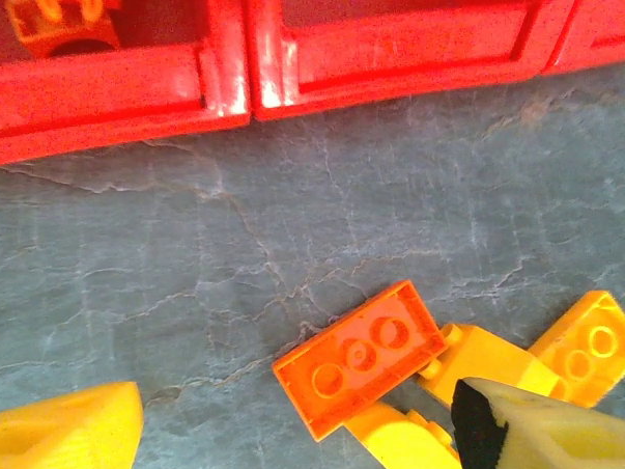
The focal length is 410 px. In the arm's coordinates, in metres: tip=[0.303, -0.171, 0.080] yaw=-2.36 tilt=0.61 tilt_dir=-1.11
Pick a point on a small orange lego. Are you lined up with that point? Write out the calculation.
Small orange lego: pixel (336, 374)
Going straight down, the gripper lands at: (257, 359)
Gap right in the image ≈ 0.029 m
Gap up in the image ≈ -0.005 m
Image right, in the arm's axes = (cos(yaw), sin(yaw)) = (cos(-2.36), sin(-2.36)) = (-0.710, -0.704)
Image up, in the arm's axes = (-sin(yaw), cos(yaw)) = (0.704, -0.710)
Move = gap right × image right + gap up × image up = 0.029 × (-0.710, -0.704) + (-0.005) × (0.704, -0.710) = (-0.024, -0.017) m
New position = tip + move = (0.303, -0.171) + (-0.024, -0.017) = (0.279, -0.188) m
Distance to move = √((-0.024)² + (-0.017)²) = 0.029 m
Lined up (within 0.02 m)? 0.029 ≥ 0.02, so no
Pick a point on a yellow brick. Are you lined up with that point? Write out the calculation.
Yellow brick: pixel (478, 353)
Going straight down, the gripper lands at: (257, 359)
Gap right in the image ≈ 0.083 m
Gap up in the image ≈ 0.002 m
Image right, in the arm's axes = (cos(yaw), sin(yaw)) = (cos(-2.36), sin(-2.36)) = (-0.710, -0.704)
Image up, in the arm's axes = (-sin(yaw), cos(yaw)) = (0.704, -0.710)
Move = gap right × image right + gap up × image up = 0.083 × (-0.710, -0.704) + 0.002 × (0.704, -0.710) = (-0.058, -0.060) m
New position = tip + move = (0.303, -0.171) + (-0.058, -0.060) = (0.245, -0.231) m
Distance to move = √((-0.058)² + (-0.060)²) = 0.083 m
Lined up (within 0.02 m)? 0.083 ≥ 0.02, so no
